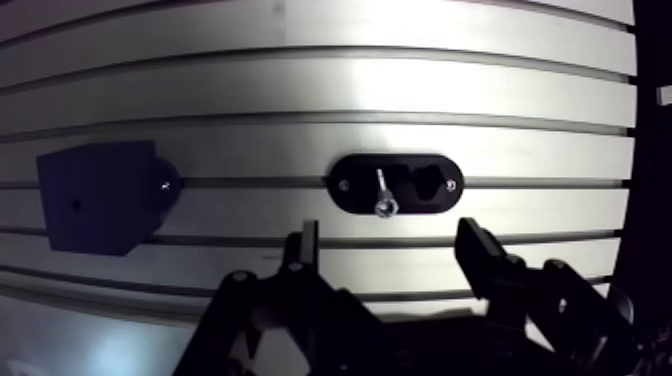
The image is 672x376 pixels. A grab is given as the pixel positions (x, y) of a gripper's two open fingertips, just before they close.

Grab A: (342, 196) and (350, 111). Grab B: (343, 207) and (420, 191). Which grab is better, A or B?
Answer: B

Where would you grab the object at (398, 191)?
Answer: [[395, 144], [399, 232]]

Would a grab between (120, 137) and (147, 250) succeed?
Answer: Yes

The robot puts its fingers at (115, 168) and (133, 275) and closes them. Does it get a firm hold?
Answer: No

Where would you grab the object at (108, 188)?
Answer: [[125, 136], [136, 252]]

